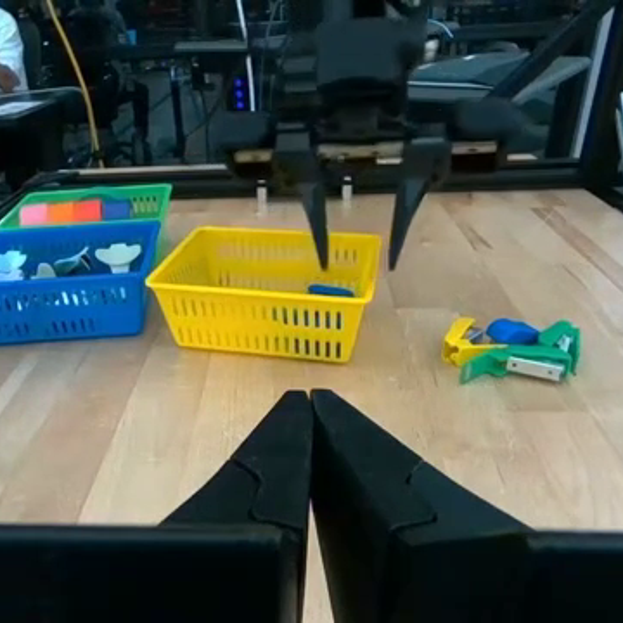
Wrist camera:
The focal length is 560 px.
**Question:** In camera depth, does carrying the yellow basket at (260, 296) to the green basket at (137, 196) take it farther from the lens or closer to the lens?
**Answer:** farther

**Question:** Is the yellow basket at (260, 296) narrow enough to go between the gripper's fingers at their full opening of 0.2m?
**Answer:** Yep

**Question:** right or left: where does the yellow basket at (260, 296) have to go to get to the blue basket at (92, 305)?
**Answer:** left

